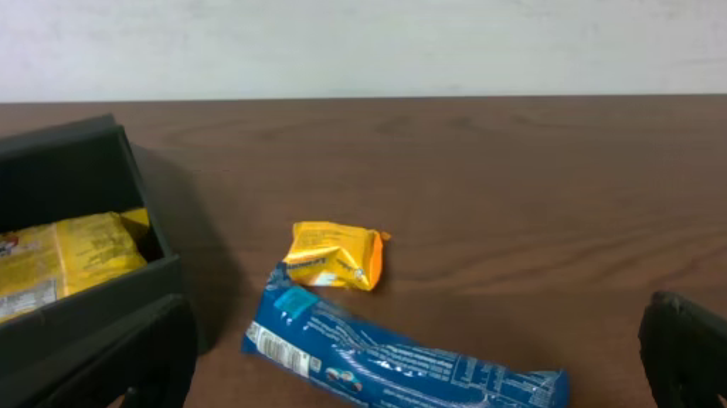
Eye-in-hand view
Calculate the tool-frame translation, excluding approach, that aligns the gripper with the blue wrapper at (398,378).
The gripper should go 0.9 cm to the left and 12.0 cm down.

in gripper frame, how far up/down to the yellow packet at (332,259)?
Move 11.9 cm down.

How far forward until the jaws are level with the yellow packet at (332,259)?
About 18.2 cm along the axis.

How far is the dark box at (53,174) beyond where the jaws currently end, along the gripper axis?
The dark box at (53,174) is 22.8 cm ahead.

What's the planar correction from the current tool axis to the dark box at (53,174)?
The in-plane displacement from the gripper axis to the dark box at (53,174) amounts to 27.0 cm to the left and 7.9 cm down.

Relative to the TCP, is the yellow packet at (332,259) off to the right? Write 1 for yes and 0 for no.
0

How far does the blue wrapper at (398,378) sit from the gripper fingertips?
approx 14.9 cm

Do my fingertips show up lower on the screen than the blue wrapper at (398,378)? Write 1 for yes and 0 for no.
0.

